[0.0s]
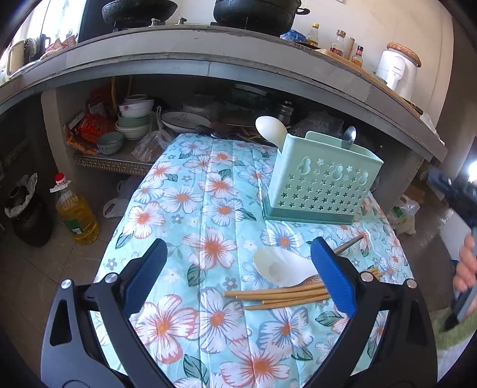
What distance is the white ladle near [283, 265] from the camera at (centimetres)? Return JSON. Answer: {"value_cm": 22.7}
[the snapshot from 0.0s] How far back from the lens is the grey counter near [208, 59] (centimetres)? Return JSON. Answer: {"value_cm": 29.3}
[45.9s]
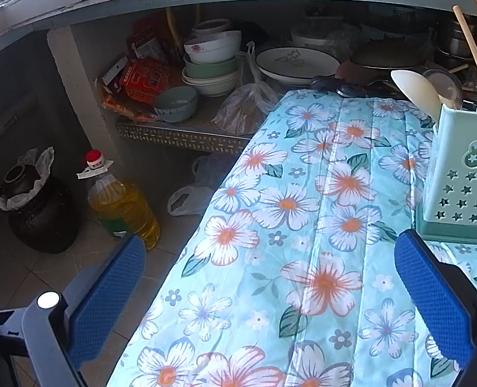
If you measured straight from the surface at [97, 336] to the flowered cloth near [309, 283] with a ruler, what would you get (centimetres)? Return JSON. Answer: {"value_cm": 21.7}
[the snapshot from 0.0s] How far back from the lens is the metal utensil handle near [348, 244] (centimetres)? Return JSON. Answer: {"value_cm": 23.8}
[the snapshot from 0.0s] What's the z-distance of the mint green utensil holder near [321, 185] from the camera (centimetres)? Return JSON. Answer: {"value_cm": 26.5}
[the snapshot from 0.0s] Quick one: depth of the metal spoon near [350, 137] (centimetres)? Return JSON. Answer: {"value_cm": 25.9}
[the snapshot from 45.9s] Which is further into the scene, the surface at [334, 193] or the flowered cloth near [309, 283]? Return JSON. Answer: {"value": "surface at [334, 193]"}
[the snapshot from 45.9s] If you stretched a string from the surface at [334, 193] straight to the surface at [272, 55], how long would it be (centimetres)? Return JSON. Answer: {"value_cm": 50.9}
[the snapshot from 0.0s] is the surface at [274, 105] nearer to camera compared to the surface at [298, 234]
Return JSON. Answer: {"value": false}
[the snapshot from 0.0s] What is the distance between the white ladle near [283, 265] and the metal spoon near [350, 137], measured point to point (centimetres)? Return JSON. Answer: {"value_cm": 22.9}
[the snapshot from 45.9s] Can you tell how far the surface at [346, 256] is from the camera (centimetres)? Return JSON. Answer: {"value_cm": 27.4}
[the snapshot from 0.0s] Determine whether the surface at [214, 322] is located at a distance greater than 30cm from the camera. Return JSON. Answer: {"value": false}
